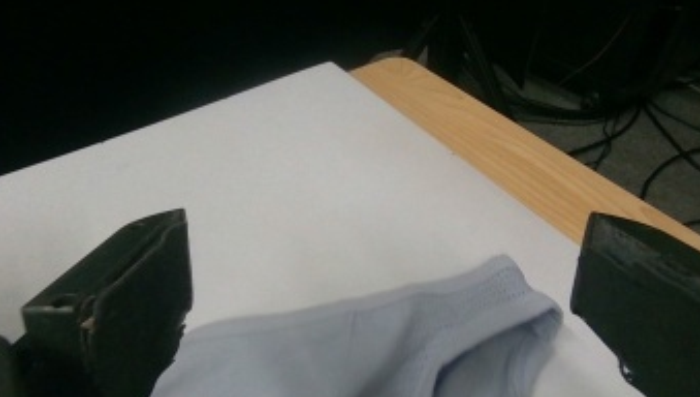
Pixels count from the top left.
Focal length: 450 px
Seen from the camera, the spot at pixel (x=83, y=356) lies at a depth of 5.9 cm.
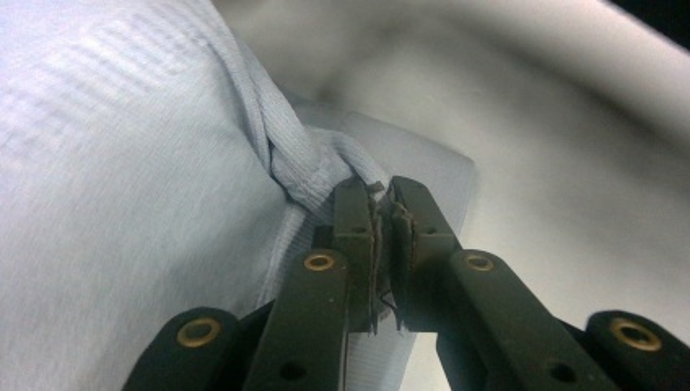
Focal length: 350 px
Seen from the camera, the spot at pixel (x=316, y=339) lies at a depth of 5.4 cm.
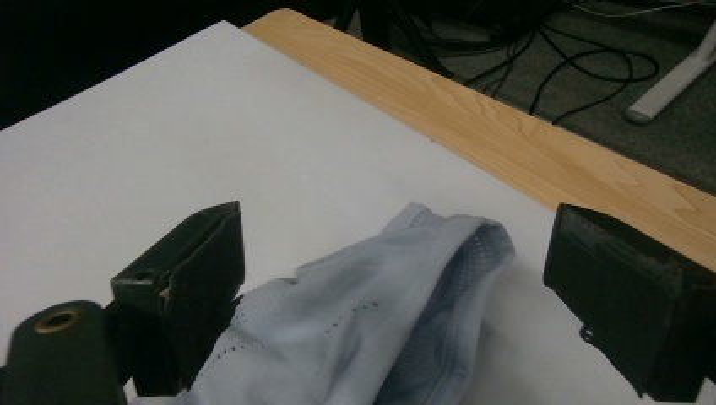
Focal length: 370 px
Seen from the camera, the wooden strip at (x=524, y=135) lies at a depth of 32.6 cm.
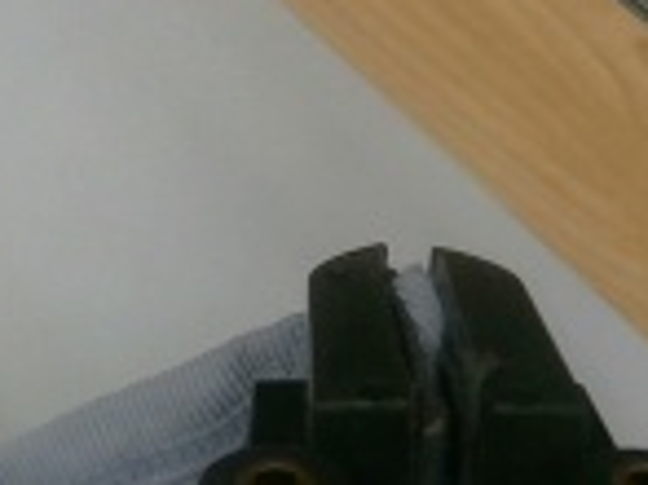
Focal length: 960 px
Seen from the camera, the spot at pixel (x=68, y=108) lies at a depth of 24.7 cm.
